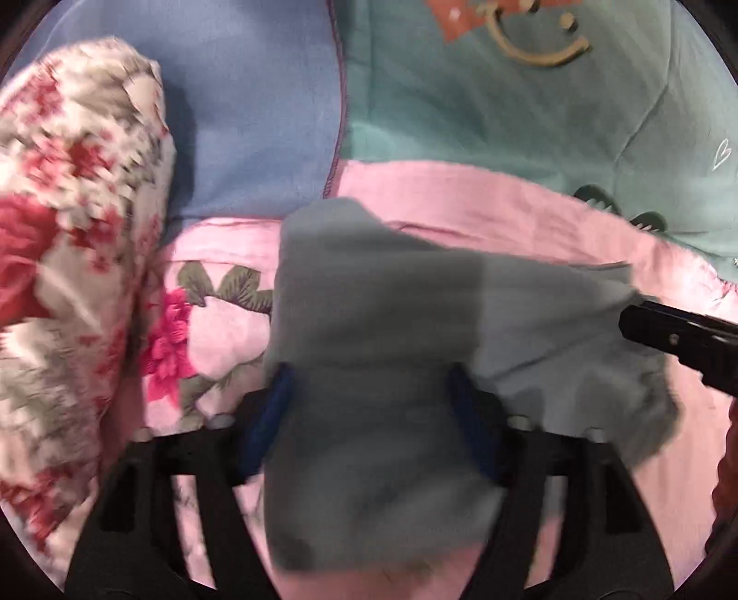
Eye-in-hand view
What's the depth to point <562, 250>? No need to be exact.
~17 cm.
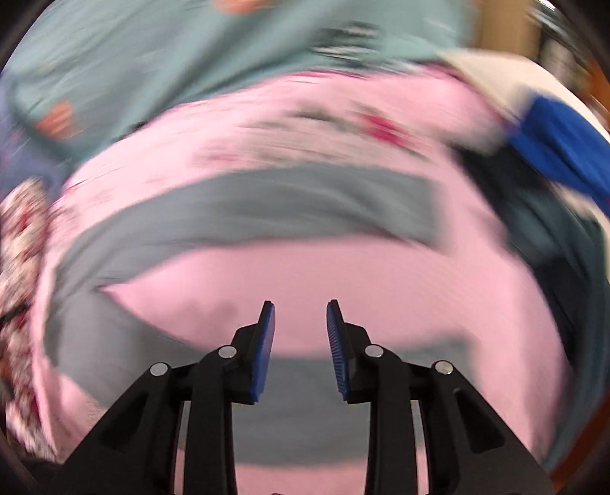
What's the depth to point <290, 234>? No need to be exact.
~25 cm.
